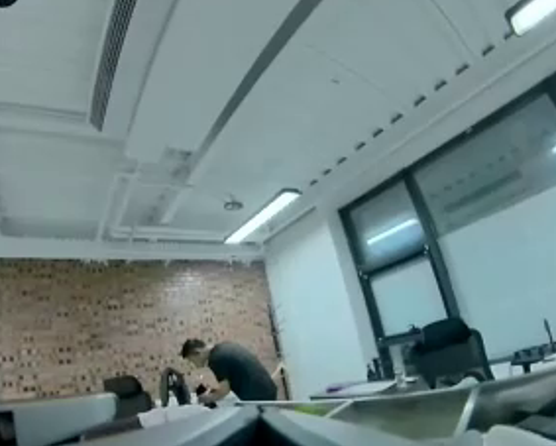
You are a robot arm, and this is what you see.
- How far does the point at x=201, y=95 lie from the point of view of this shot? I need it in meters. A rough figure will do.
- 1.75 meters
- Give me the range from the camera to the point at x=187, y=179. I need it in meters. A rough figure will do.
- 2.83 meters
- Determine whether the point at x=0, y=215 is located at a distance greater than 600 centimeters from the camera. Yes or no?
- No
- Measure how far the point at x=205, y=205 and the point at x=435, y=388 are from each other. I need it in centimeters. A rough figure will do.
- 307 centimeters
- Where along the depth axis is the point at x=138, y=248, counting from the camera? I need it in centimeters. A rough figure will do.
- 379 centimeters
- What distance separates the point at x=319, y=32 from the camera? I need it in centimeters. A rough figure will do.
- 189 centimeters
